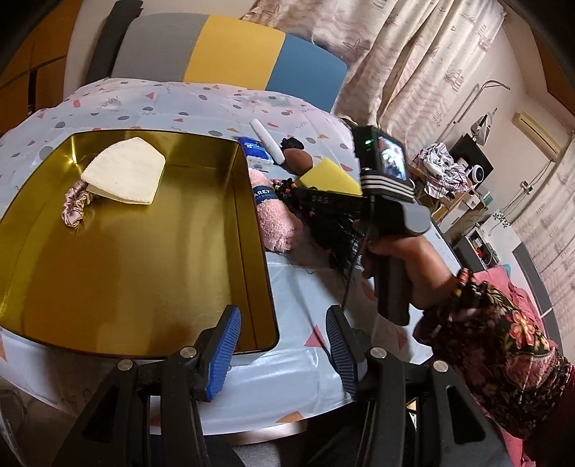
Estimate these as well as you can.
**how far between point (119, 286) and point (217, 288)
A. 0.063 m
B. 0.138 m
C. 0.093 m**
C

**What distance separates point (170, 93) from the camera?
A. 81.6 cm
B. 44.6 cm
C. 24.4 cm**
B

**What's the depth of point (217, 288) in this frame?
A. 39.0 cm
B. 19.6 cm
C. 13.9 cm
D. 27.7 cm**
B

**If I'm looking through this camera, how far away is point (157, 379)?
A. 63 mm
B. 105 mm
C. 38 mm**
A

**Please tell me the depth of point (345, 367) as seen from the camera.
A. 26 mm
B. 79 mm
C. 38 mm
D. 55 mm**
B

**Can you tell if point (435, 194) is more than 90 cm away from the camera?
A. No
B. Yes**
B

